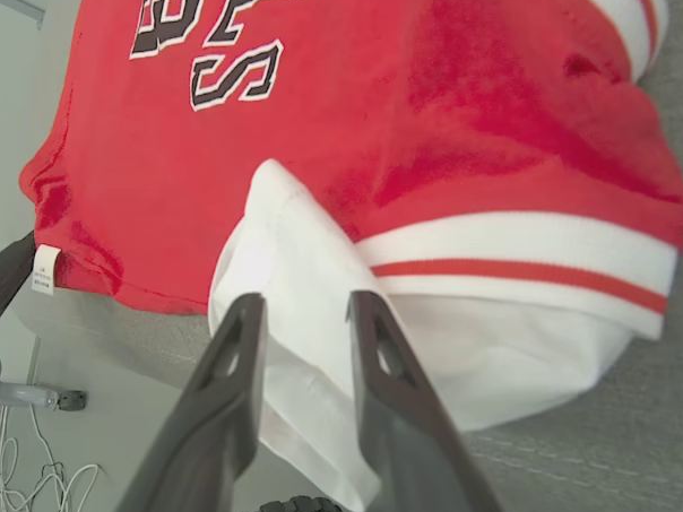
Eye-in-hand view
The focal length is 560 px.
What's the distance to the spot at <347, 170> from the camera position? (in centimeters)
Measured from the camera, the spot at <347, 170> is 15.8cm away.
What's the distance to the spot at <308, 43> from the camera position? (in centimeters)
Measured from the camera, the spot at <308, 43> is 17.9cm away.
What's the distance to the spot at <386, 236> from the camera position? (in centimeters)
Measured from the camera, the spot at <386, 236> is 12.2cm away.
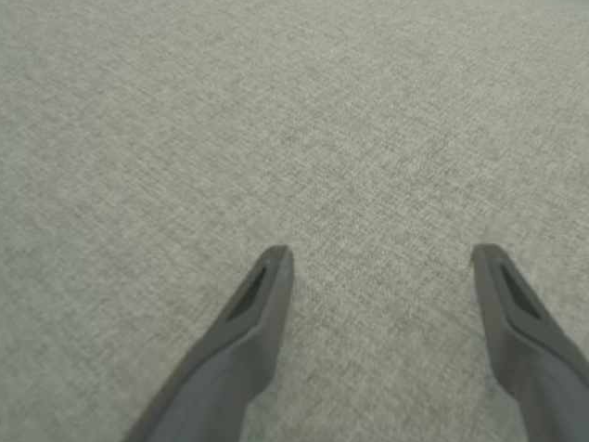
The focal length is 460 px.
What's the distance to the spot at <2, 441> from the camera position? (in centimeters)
Measured from the camera, the spot at <2, 441> is 9.5cm away.
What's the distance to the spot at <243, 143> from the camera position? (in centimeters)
Measured from the camera, the spot at <243, 143> is 14.0cm away.
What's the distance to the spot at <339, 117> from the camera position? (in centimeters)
Measured from the camera, the spot at <339, 117> is 14.5cm away.
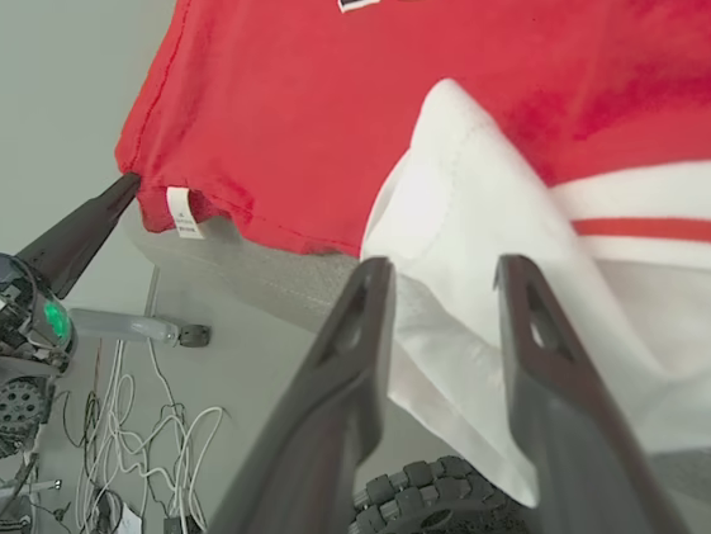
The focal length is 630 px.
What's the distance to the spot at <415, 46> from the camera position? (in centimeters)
Measured from the camera, the spot at <415, 46> is 19.3cm away.
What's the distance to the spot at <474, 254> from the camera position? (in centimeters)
Measured from the camera, the spot at <474, 254> is 12.0cm away.
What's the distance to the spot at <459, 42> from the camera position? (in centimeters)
Measured from the camera, the spot at <459, 42> is 17.5cm away.
